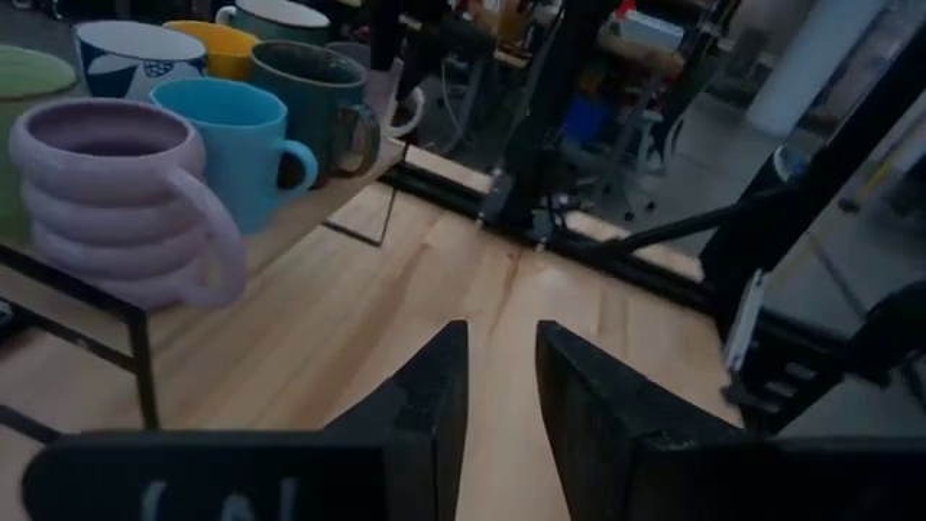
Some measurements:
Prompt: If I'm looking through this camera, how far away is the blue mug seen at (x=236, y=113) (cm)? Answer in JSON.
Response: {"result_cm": 35.8}

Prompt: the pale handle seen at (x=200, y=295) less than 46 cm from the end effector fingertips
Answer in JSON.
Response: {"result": true}

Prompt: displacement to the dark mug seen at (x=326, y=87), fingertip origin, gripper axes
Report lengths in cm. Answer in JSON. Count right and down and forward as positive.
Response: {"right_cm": -12.3, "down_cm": -6.2, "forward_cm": 30.1}

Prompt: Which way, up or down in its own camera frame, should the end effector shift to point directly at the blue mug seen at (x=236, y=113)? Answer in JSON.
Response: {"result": "up"}

